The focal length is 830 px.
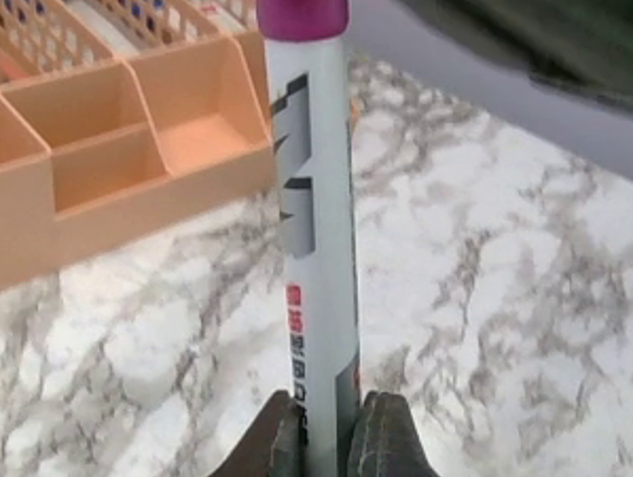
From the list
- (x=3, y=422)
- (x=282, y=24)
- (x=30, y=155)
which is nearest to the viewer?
(x=282, y=24)

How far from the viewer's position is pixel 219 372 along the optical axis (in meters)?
0.476

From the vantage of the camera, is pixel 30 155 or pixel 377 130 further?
pixel 377 130

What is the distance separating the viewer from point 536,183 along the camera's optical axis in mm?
673

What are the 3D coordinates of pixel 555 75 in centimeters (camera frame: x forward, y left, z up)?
(14.5, -4.2, 2.8)

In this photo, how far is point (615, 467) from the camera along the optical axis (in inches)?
18.62

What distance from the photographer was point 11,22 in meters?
0.623

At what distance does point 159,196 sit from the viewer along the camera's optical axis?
20.87 inches

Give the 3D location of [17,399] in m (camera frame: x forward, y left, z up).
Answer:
(0.439, 0.155, -0.085)

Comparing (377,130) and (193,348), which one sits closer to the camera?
(193,348)

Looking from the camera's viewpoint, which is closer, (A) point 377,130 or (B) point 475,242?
(B) point 475,242

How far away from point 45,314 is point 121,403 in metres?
0.076

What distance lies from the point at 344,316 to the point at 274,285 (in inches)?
16.57

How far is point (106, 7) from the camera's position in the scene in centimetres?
68.8

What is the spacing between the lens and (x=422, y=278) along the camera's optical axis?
563mm

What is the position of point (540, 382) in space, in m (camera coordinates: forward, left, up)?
(0.512, -0.142, -0.091)

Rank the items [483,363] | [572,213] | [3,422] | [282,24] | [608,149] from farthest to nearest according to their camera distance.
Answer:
[608,149], [572,213], [483,363], [3,422], [282,24]

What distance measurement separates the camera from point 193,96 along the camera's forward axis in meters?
0.589

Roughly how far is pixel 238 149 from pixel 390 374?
0.656ft

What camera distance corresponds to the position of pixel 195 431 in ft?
1.455

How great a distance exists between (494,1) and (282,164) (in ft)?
0.122

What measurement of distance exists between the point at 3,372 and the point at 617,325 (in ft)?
1.294

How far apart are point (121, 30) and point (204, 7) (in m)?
0.070
